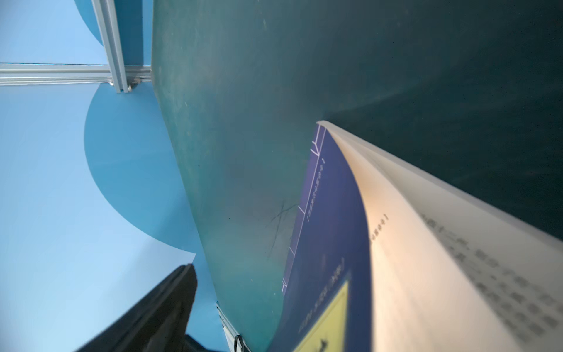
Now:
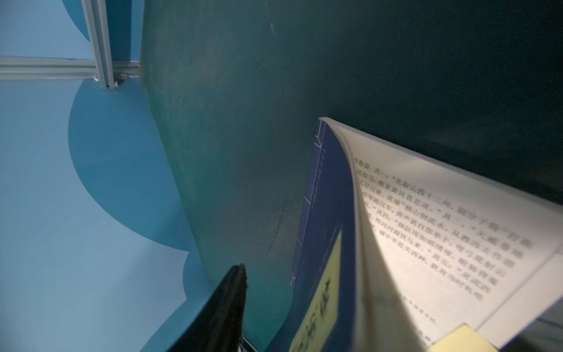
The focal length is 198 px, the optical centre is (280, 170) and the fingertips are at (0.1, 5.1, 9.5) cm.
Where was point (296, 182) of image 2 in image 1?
[291, 189]
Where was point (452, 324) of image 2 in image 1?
out of view
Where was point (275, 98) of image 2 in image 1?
[269, 98]
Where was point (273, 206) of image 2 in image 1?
[270, 214]
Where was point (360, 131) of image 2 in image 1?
[361, 140]
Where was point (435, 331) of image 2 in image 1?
out of view
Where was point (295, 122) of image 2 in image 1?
[289, 124]
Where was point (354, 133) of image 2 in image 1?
[355, 142]
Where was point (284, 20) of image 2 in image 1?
[277, 14]
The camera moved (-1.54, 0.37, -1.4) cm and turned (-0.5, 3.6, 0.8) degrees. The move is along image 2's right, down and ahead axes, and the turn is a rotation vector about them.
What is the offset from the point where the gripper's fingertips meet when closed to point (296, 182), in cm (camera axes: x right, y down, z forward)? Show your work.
In image 1: (291, 189)
Lens distortion: small
Without the rotation = (291, 189) rotated by (0.5, -3.6, -0.8) degrees = (279, 187)
Shift in x = 279 − 296 = -17 px
Pixels from centre = 279 − 280 = -1 px
Depth = (focal length × move right − pixels from centre × move ahead) / shift = (198 × (-1.54) − (-1) × (-1.4)) / (-17) = (-304.92 − 1.4) / (-17) = -306.32 / (-17) = 18.0 cm
Right of the camera = (x − centre x) × depth / focal length = (296 − 280) × 18.0 / 198 = 1.5 cm
Down from the camera = (y − centre y) × depth / focal length = (182 − 170) × 18.0 / 198 = 1.1 cm
From the fingertips = (right, down, depth) − fingertips = (1.5, 1.1, 18.0) − (0.1, 5.1, 9.5) = (1.4, -4.0, 8.5) cm
Would the fingertips close on that exact spot? no
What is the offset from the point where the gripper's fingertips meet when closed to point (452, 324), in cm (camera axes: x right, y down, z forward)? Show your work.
In image 1: out of view, so can't triangulate
Depth ≈ 11.2 cm
Right of the camera ≈ 9.8 cm
Down from the camera ≈ 8.2 cm
From the fingertips = (right, down, depth) − fingertips = (9.8, 8.2, 11.2) − (0.1, 5.1, 9.5) = (9.7, 3.1, 1.7) cm
Would the fingertips close on that exact spot? no
